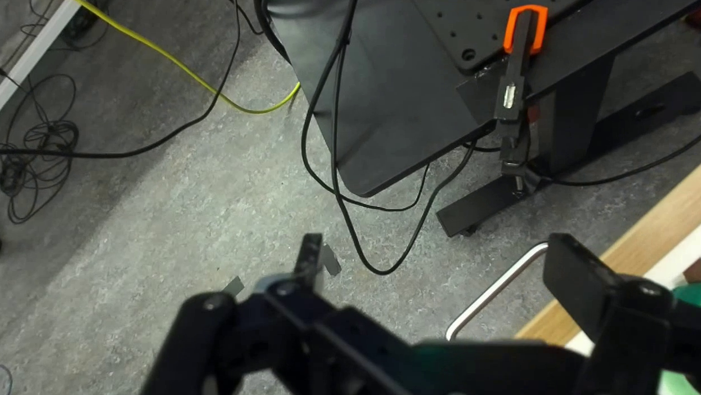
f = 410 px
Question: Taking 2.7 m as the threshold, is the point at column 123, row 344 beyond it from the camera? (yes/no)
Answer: No.

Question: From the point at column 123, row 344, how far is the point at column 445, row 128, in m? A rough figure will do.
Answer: 1.5 m.

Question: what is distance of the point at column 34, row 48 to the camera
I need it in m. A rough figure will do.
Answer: 1.7 m.

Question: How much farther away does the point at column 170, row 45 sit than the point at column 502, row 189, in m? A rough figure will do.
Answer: 0.7 m.

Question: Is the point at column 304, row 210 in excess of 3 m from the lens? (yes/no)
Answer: No.

